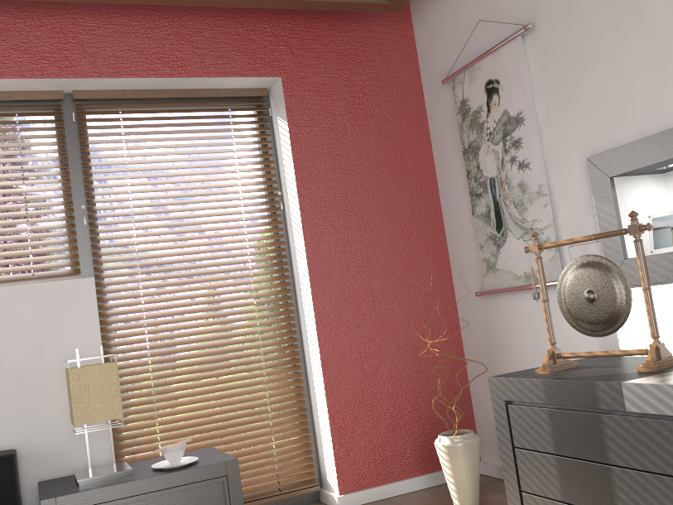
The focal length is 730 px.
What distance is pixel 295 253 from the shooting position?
12.1ft

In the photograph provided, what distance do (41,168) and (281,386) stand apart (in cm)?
152

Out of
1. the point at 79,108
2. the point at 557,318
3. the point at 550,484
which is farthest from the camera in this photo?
the point at 79,108

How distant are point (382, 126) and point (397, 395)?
1.37 m

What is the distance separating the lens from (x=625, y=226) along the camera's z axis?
2.78m

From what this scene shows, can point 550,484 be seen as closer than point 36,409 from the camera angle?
Yes

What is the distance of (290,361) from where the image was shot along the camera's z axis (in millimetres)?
3644

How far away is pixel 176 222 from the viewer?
3519 mm

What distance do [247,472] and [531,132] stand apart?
203 cm

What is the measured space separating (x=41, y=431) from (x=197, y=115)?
1.68 metres

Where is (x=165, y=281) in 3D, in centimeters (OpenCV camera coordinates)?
(-81, 14, 346)

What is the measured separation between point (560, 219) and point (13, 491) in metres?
2.38

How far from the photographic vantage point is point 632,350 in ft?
7.79

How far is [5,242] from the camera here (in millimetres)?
3247

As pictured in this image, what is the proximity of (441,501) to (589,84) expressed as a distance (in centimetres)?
192

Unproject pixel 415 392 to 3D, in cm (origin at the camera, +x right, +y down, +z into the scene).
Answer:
(40, 70, 369)

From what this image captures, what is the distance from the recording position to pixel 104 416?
8.92 ft

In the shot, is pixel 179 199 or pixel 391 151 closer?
pixel 179 199

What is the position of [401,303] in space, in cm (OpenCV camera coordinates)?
(33, 26, 372)

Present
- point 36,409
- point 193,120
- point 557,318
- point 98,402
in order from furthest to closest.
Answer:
point 193,120 > point 557,318 > point 36,409 > point 98,402

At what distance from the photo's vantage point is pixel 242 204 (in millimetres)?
3655

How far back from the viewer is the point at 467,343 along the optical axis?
12.5ft

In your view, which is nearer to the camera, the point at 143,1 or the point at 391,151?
the point at 143,1
